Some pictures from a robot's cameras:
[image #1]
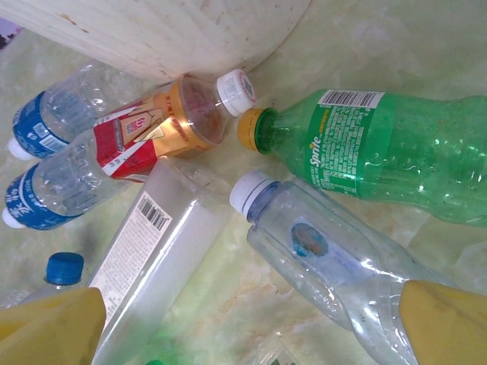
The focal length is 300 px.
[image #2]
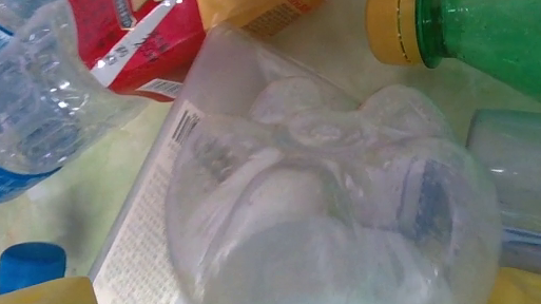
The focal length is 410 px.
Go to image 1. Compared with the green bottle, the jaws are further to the left in the image.
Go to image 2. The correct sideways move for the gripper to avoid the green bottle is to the left.
